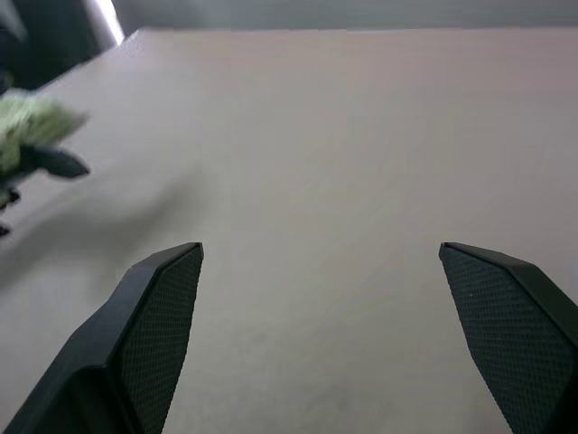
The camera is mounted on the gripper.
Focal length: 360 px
Q: How far away does the green towel located at <27, 126> sit from the point where this was shot? Report lengths in cm. Format: JSON
A: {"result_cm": 51.7}
Q: How far away does the spot at <124, 323> sit from the point where this was shot? Report lengths in cm. Format: JSON
A: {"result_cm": 6.1}
Q: How far away does the spot at <172, 300> sit from the point where this was shot? Report lengths in cm. Format: JSON
A: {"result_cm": 7.9}
Q: How far away does the spot at <41, 127> sit from the point where this was shot? Report lengths in cm. Format: JSON
A: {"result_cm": 53.2}
